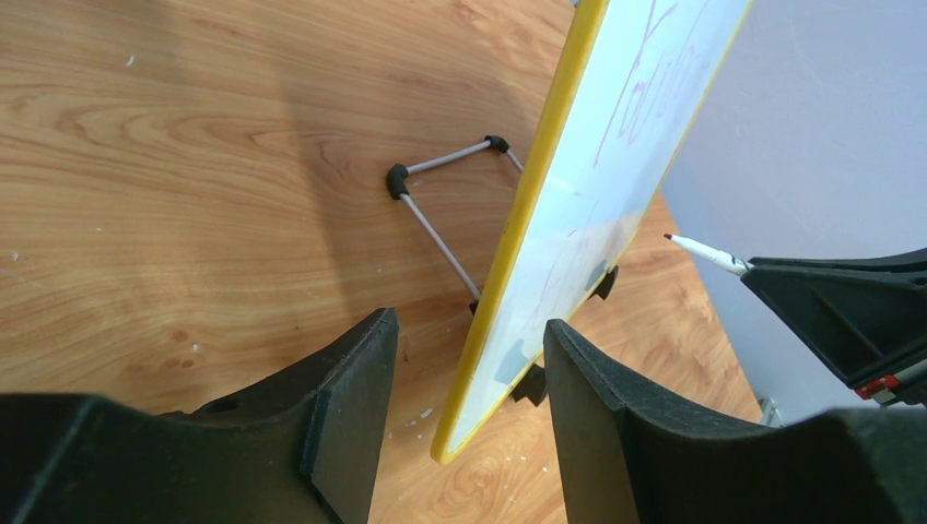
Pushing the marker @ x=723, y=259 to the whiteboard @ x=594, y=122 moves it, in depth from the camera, closer
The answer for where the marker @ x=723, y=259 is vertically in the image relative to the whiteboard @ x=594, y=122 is down.
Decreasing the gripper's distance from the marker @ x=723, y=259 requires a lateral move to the right.
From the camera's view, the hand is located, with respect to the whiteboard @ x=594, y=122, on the left.
